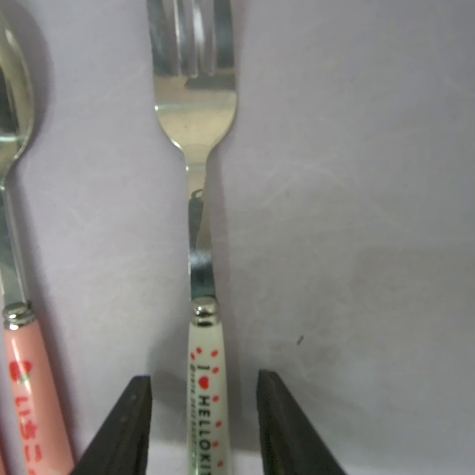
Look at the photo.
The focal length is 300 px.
[INFO] Up or down in image to aim the fingers at the lilac tray at (423, 191): Up.
[INFO] fingertip-to-fork at (196, 114) distance: 3 inches.
